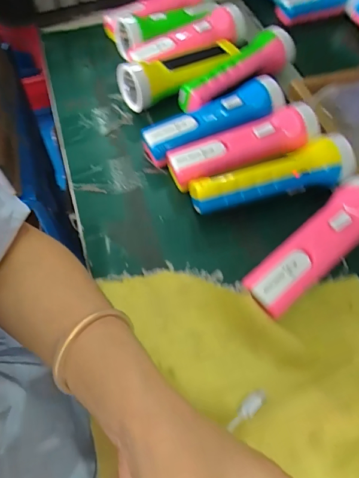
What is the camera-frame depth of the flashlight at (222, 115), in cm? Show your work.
Edge pixels: (144, 152), (279, 85)
Real size across the view ~ 17.2 cm
Apparent size = sqrt((279 - 144)**2 + (152 - 85)**2) = 151 px
Focal length ~ 350 px
Distance from the camera = focal length * real size / apparent size = 350 * 17.2 / 151 = 39.9 cm
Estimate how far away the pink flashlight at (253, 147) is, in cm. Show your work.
Edge pixels: (170, 174), (316, 117)
Real size across the view ~ 17.0 cm
Apparent size = sqrt((316 - 170)**2 + (174 - 117)**2) = 157 px
Distance from the camera = focal length * real size / apparent size = 350 * 17.0 / 157 = 37.9 cm
